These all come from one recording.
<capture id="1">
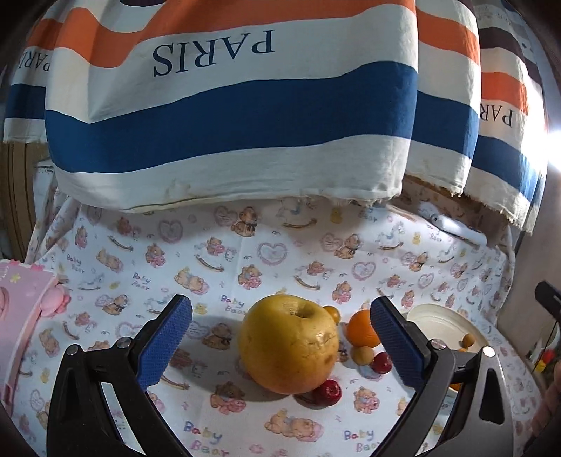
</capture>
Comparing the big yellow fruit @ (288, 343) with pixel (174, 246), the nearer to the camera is the big yellow fruit @ (288, 343).
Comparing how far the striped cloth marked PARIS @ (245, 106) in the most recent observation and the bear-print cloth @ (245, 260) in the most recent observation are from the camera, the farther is the bear-print cloth.
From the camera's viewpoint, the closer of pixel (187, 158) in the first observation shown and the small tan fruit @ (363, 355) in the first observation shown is pixel (187, 158) in the first observation shown.
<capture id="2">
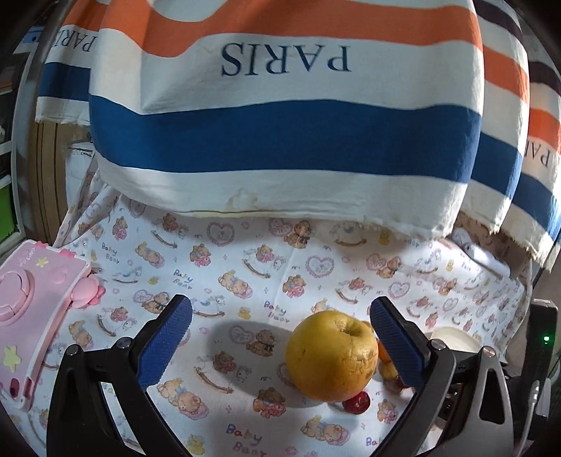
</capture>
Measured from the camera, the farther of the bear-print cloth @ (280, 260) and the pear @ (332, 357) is the bear-print cloth.
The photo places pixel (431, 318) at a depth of 11.5 inches.
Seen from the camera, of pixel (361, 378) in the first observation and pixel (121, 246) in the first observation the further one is pixel (121, 246) in the first observation.
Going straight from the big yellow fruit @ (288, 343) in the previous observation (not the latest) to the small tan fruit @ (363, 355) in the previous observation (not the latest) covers 4.6 inches.
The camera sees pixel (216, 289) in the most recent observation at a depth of 10.6 inches.
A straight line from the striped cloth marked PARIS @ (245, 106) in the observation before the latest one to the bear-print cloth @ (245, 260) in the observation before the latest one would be 7.1 inches long.
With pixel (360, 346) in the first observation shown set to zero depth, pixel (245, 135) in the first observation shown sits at -1.8 inches.
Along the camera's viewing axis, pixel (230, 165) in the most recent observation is 7.1 inches out.
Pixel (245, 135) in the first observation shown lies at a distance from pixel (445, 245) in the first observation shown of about 13.0 inches.
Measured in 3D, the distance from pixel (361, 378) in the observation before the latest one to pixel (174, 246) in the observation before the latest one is 10.7 inches.
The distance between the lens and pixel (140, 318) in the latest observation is 7.5 inches.
